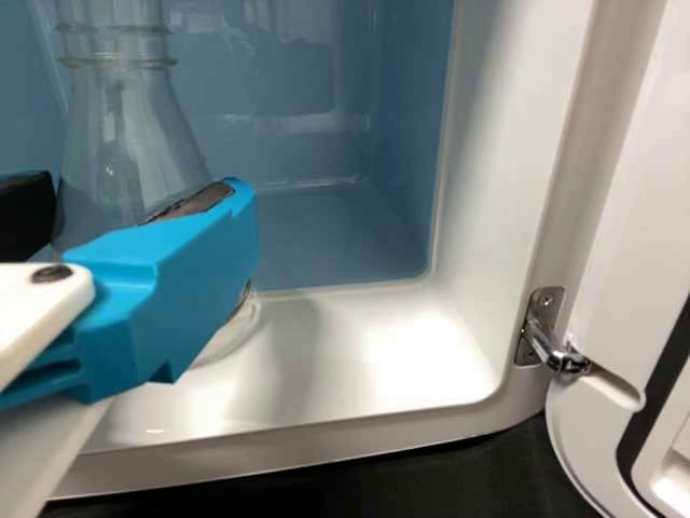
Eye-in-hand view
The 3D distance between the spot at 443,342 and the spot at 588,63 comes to 123 millimetres.
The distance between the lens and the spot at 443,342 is 206 millimetres.
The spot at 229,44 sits 285 millimetres from the camera.
